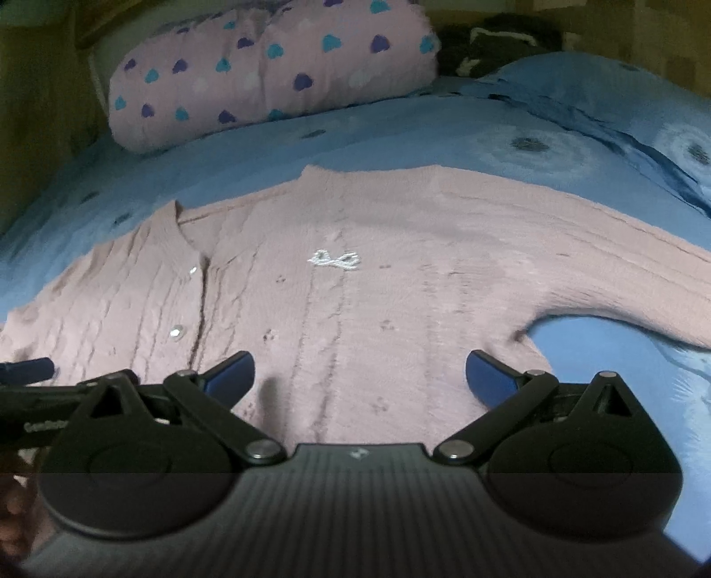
- estimated depth of the small white embroidered bow seen at 341,262: 21.8 centimetres
- straight-line distance the small white embroidered bow seen at 341,262 to the blue pillow seen at 622,116: 46.4 centimetres
- nearer the camera, the blue pillow seen at 622,116 or the surface at 172,50: the blue pillow seen at 622,116
- the surface at 610,285 to the surface at 507,194 straight line: 12.7 centimetres
